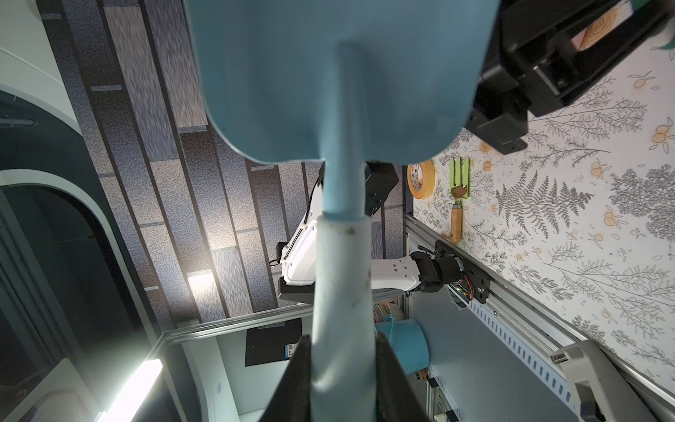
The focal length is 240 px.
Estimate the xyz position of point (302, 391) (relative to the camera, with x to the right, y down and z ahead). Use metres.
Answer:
(-0.011, 0.048, 0.067)

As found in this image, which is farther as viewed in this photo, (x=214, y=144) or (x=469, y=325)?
(x=214, y=144)

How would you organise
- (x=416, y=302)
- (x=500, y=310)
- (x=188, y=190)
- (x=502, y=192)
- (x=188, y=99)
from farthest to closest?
(x=416, y=302) > (x=188, y=190) > (x=188, y=99) > (x=500, y=310) > (x=502, y=192)

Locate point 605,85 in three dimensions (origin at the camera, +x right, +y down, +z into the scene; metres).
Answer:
(0.317, -0.143, 0.282)

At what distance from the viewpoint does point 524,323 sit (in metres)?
0.443

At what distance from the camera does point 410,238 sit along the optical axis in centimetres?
87.5

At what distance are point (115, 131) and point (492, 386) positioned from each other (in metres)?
1.130

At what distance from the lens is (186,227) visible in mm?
745

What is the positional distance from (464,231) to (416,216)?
24.1cm

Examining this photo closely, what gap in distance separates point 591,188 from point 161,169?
36.77 inches

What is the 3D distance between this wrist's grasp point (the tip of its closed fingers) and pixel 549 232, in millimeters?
430

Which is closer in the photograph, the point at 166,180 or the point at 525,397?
the point at 525,397

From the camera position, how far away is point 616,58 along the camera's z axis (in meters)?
0.116

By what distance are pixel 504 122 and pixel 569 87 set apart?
0.037m

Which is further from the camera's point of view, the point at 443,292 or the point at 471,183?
the point at 443,292

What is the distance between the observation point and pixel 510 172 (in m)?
0.426

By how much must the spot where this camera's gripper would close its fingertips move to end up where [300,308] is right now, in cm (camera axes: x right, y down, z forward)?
(-15.6, 29.0, 81.0)

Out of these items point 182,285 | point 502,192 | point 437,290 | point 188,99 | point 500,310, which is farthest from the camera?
point 182,285

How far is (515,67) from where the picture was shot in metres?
0.120

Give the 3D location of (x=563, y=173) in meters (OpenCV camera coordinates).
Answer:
(0.322, -0.053, 0.341)

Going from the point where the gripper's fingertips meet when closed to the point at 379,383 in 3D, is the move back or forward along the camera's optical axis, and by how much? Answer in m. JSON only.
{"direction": "back", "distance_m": 0.023}

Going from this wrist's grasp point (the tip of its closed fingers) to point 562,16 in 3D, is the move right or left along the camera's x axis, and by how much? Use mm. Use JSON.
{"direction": "right", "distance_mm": 95}

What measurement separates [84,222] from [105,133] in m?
1.962

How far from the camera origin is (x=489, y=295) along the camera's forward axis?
0.521 metres

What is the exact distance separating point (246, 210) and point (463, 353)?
0.747 meters

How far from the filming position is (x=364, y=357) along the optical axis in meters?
0.072

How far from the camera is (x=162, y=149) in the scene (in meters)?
0.672
